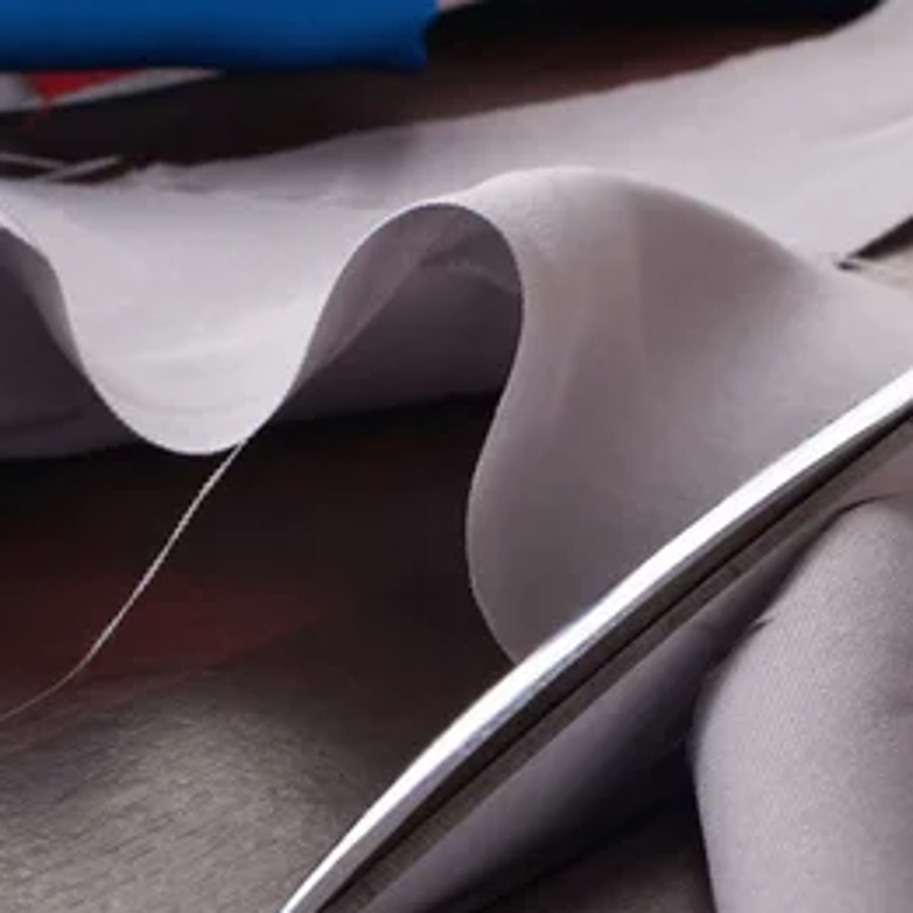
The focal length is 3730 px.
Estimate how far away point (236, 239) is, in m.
0.533
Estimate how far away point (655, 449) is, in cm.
45.1
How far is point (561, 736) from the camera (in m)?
0.393
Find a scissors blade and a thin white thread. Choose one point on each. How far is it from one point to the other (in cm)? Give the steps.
Scissors blade: at (739, 561), depth ≈ 40.8 cm
Thin white thread: at (134, 592), depth ≈ 45.6 cm
Gap in the image plane ≈ 7.4 cm
Depth gap = 45.6 − 40.8 = 4.8 cm
Straight-line distance = √(gap in the image plane² + depth gap²) = √(7.4² + 4.8²) = 8.8 cm
